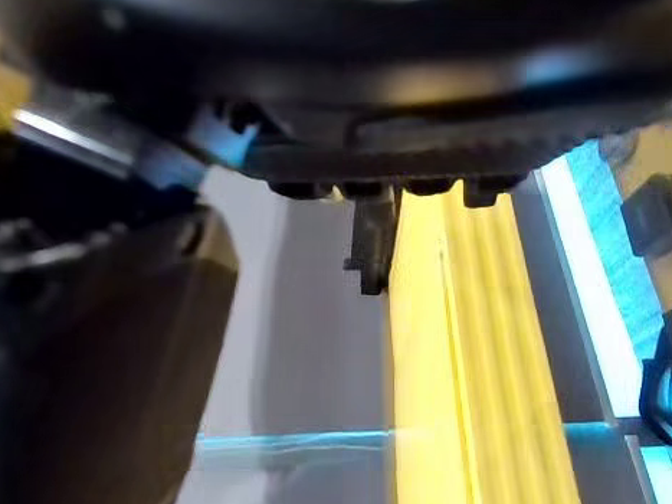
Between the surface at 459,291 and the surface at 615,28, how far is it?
167 mm
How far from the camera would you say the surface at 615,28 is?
52 mm
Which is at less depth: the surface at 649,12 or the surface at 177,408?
The surface at 649,12
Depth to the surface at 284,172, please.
75 mm
